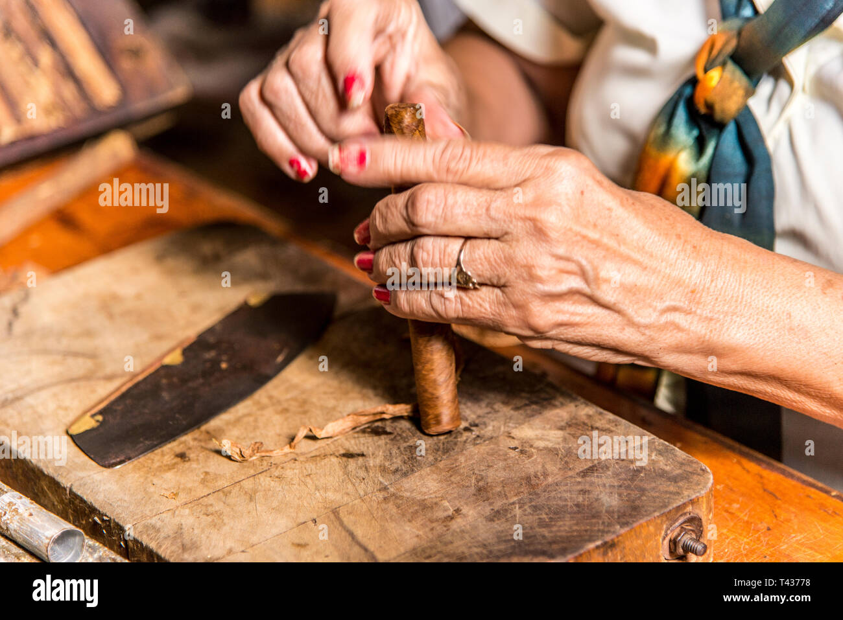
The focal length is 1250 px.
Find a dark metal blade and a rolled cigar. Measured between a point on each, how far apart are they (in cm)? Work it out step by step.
Dark metal blade: at (204, 376), depth ≈ 56.4 cm
Rolled cigar: at (421, 331), depth ≈ 50.8 cm
Difference across the image ≈ 10.0 cm
Depth difference = 56.4 − 50.8 = 5.6 cm
Straight-line distance = √(difference across the image² + depth difference²) = √(10.0² + 5.6²) = 11.5 cm
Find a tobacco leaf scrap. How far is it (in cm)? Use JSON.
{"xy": [317, 431], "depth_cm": 52.0}
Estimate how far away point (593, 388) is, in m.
0.592
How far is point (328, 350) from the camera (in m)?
0.586
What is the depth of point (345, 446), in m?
0.517
